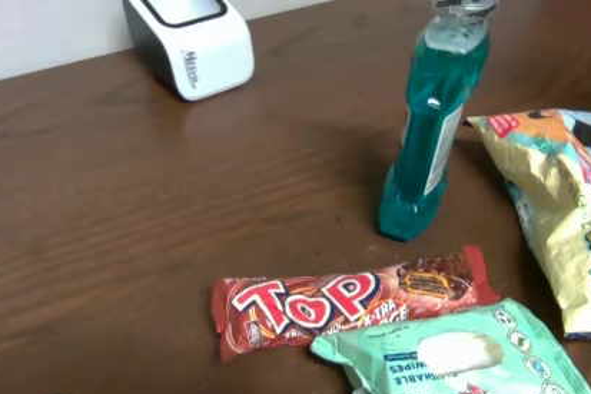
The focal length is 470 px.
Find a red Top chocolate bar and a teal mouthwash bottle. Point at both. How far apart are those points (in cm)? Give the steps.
Red Top chocolate bar: pixel (271, 313), depth ≈ 25.8 cm
Teal mouthwash bottle: pixel (452, 42), depth ≈ 23.5 cm
Difference in the image plane ≈ 16.9 cm
Depth difference = 25.8 - 23.5 = 2.3 cm
Total distance = √(difference in the image plane² + depth difference²) = √(16.9² + 2.3²) = 17.1 cm
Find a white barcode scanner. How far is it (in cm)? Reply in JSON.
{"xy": [192, 36], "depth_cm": 41.7}
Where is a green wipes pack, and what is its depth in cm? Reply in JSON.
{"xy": [447, 373], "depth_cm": 21.9}
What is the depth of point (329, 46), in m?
0.541
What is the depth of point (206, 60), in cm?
43.0
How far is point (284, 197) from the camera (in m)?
0.357
